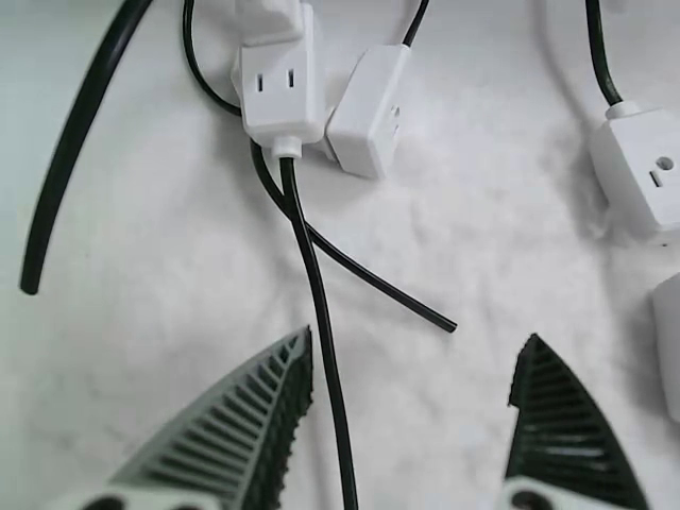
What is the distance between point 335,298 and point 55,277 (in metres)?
0.109

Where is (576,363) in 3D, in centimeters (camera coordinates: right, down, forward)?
(8.5, 3.9, 16.7)

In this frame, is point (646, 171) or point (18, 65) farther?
point (18, 65)

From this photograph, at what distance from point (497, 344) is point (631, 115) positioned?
9.2 centimetres

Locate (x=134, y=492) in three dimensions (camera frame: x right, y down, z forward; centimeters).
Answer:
(-3.1, 3.8, 7.6)

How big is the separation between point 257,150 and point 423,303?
0.086 m

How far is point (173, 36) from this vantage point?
215mm

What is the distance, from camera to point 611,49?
0.194 metres

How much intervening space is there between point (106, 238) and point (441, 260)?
0.433 feet

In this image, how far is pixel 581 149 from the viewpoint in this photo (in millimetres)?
184

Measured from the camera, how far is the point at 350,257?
186mm

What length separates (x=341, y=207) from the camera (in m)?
0.192

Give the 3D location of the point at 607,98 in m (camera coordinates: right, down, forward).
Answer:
(0.103, -0.056, 0.180)

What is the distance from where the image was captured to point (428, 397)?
0.559ft

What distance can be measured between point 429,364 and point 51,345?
0.140 m

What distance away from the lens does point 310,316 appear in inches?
7.07

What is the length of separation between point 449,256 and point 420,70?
3.20 inches

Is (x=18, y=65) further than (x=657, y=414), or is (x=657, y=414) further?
(x=18, y=65)

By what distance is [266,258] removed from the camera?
0.185 m

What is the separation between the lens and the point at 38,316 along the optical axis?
0.184 m
